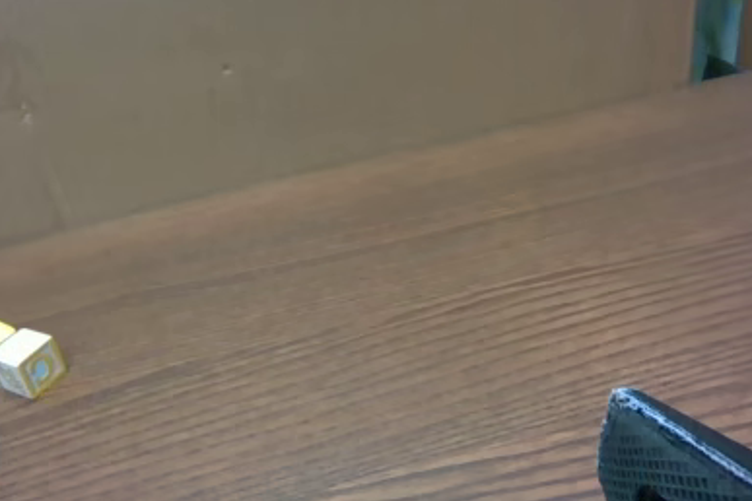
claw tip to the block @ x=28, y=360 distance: 35.1 cm
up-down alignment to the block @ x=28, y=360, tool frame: down: 19.0 cm
